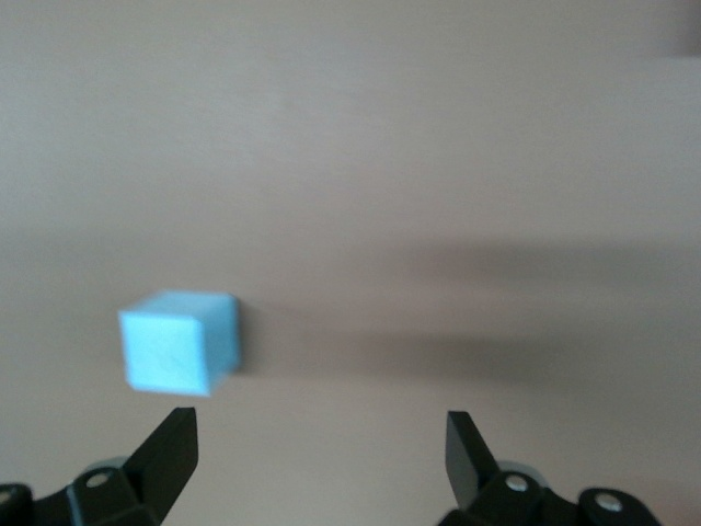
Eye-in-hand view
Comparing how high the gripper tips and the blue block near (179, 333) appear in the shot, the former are lower.
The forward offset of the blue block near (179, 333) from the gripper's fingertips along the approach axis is 135 millimeters.
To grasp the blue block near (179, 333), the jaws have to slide left.
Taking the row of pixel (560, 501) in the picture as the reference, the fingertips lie above it.
